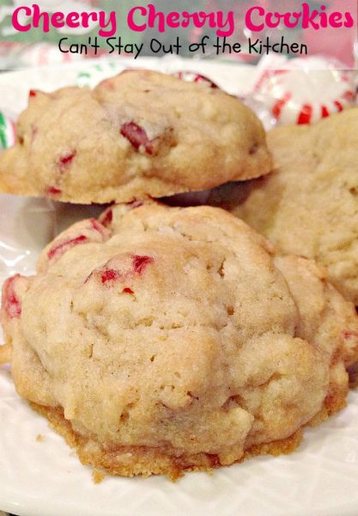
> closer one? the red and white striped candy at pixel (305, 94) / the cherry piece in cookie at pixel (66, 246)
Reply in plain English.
Weighing the red and white striped candy at pixel (305, 94) against the cherry piece in cookie at pixel (66, 246) for camera distance, the nearer is the cherry piece in cookie.
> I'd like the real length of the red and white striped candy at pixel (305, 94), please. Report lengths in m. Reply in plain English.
The object referred to as the red and white striped candy at pixel (305, 94) is roughly 0.024m long.
